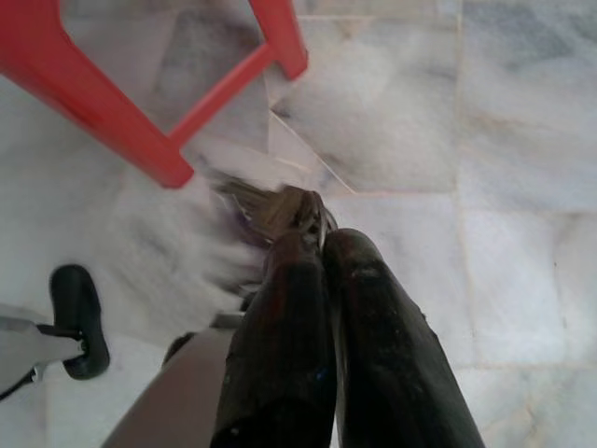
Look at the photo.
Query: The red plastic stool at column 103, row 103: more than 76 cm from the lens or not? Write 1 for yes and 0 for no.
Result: 0
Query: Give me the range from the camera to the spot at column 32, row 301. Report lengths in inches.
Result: 26.3 in.
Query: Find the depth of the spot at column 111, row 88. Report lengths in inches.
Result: 15.4 in.
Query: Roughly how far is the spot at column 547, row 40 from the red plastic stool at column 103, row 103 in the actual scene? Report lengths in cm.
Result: 72.2 cm.
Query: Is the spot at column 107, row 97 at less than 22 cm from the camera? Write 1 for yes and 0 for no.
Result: 0
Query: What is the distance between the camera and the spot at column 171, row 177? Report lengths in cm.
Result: 61.6 cm.
